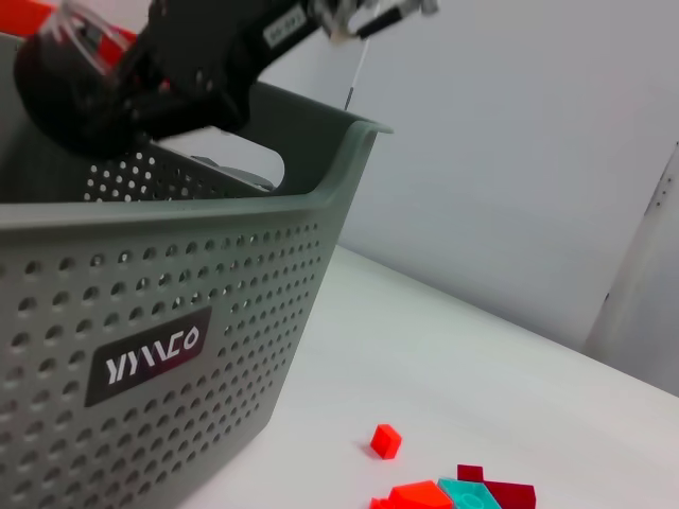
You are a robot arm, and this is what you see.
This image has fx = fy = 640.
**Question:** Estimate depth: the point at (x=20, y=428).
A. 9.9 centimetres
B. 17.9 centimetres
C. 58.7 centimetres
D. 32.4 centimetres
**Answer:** B

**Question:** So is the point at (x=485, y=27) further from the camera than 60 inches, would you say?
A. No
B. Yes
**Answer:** A

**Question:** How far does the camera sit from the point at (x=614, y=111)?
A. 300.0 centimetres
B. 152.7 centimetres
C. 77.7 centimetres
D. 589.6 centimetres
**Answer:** C

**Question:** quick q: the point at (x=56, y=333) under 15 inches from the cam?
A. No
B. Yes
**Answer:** B

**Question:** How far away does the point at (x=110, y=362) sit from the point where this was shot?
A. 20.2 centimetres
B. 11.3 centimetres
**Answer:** A

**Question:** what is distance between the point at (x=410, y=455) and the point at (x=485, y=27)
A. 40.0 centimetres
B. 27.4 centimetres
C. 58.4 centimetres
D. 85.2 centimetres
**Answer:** C

